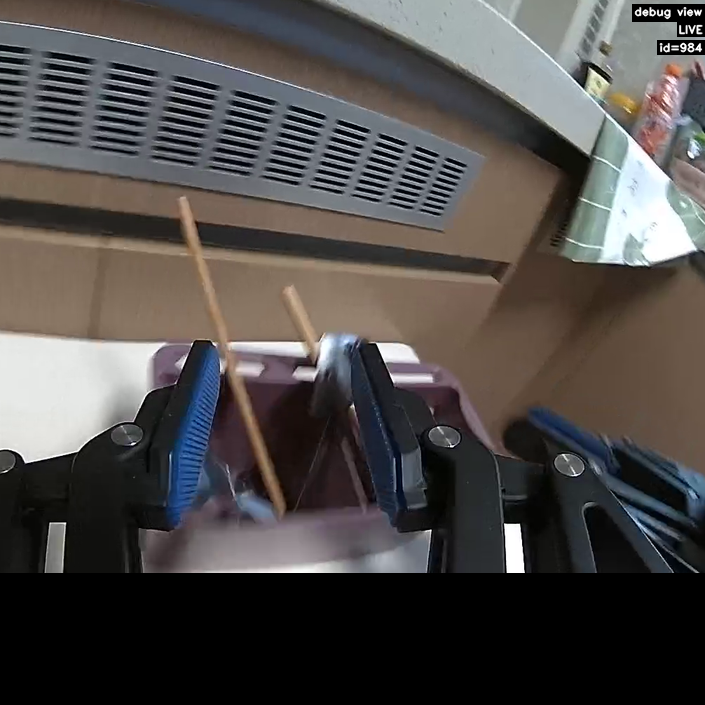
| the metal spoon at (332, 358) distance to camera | 0.212m. |
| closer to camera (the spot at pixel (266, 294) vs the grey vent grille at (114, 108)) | The grey vent grille at (114, 108). |
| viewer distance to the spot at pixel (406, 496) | 0.075m. |
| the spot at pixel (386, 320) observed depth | 0.450m. |
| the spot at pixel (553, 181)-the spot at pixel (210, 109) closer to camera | The spot at pixel (210, 109). |
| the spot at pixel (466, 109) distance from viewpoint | 0.325m. |
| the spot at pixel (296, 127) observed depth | 0.264m. |
